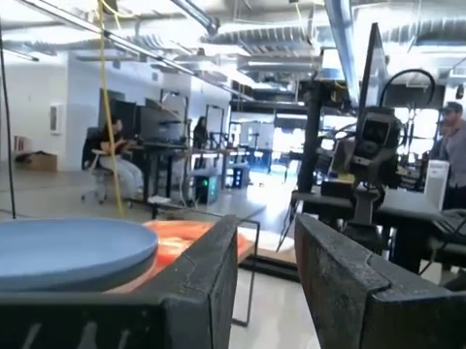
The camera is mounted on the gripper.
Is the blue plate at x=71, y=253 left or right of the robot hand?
left
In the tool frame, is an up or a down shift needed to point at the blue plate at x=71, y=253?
down
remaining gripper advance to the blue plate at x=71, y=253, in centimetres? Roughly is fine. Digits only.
19
